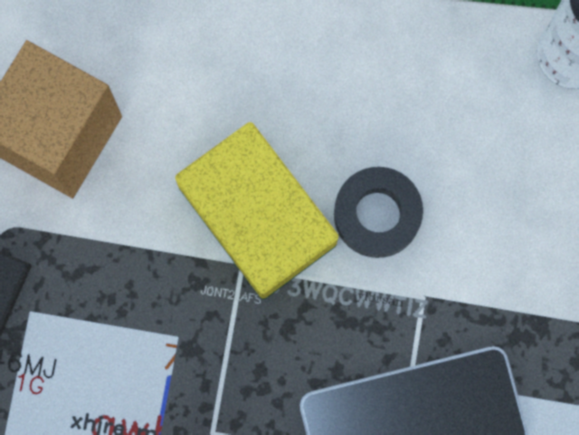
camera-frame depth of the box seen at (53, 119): 98.6 cm
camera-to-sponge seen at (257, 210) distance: 102.9 cm
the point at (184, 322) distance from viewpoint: 105.1 cm
